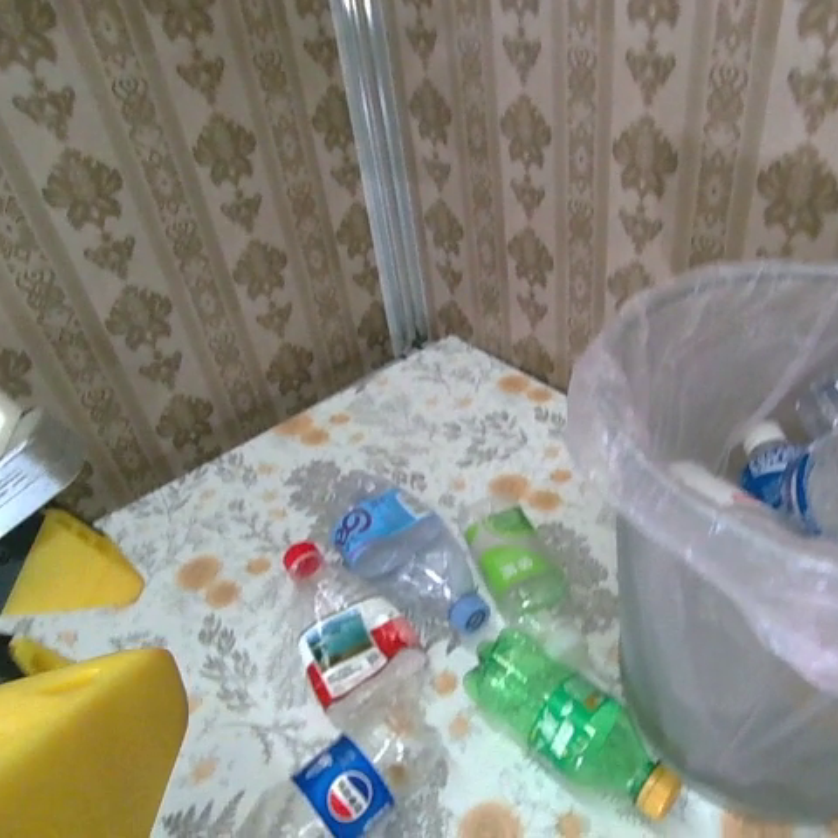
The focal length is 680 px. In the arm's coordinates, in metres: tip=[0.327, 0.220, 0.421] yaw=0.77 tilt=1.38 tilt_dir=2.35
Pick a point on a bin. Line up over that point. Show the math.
Bin: at (748, 618)
Spot straight below the gripper: below the image
Offset right in the image ~ 0.096 m
Offset up in the image ~ 0.136 m
Image right, in the arm's axes = (cos(yaw), sin(yaw)) = (cos(0.77), sin(0.77)) = (0.718, 0.696)
Image up, in the arm's axes = (-sin(yaw), cos(yaw)) = (-0.696, 0.718)
Move = offset right * image right + offset up * image up = 0.096 * (0.718, 0.696) + 0.136 * (-0.696, 0.718) = (-0.026, 0.164) m
New position = tip + move = (0.327, 0.220) + (-0.026, 0.164) = (0.301, 0.384) m
Distance to move = sqrt((-0.026)**2 + 0.164**2) = 0.166 m
Lined up before moving (within 0.02 m)? 0.166 >= 0.02, so no
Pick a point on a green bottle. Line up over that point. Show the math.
Green bottle: at (570, 723)
Spot straight below the gripper: below the image
Offset right in the image ~ 0.020 m
Offset up in the image ~ 0.186 m
Image right, in the arm's axes = (cos(yaw), sin(yaw)) = (cos(0.77), sin(0.77)) = (0.718, 0.696)
Image up, in the arm's axes = (-sin(yaw), cos(yaw)) = (-0.696, 0.718)
Move = offset right * image right + offset up * image up = 0.020 * (0.718, 0.696) + 0.186 * (-0.696, 0.718) = (-0.115, 0.147) m
New position = tip + move = (0.327, 0.220) + (-0.115, 0.147) = (0.212, 0.367) m
Distance to move = sqrt((-0.115)**2 + 0.147**2) = 0.187 m
Lined up before moving (within 0.02 m)? 0.187 >= 0.02, so no
